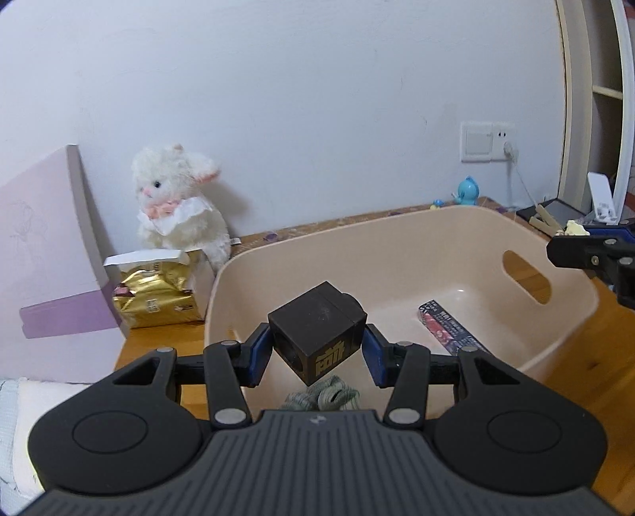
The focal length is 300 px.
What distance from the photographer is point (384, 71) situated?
1.527 ft

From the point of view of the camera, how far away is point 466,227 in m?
0.319

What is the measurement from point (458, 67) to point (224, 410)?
67.0cm

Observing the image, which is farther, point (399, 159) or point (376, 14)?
point (399, 159)

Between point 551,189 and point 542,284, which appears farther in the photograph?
point 551,189

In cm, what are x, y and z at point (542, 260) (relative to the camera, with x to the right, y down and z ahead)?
(21.8, 0.3, 22.9)

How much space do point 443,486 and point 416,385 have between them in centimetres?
3.7

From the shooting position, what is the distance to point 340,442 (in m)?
0.052

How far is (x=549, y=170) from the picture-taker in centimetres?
62.6

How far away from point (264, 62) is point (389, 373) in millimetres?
516

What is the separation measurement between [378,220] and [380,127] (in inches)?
12.08

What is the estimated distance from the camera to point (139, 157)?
393 mm

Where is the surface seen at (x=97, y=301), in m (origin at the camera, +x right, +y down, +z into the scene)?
(-0.452, 0.090, 0.479)

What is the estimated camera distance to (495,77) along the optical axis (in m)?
0.485

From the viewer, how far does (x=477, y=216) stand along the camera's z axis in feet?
1.006

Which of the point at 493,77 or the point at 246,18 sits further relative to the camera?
the point at 493,77

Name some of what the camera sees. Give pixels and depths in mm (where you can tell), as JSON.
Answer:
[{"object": "beige plastic bin", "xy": [401, 242], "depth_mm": 321}, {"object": "lilac board", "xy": [43, 254]}, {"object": "white plush bunny", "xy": [178, 202], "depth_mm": 424}, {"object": "dark printed packet", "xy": [448, 329], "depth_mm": 282}, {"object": "box", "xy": [155, 293], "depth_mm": 363}]

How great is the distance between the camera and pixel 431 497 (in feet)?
0.114
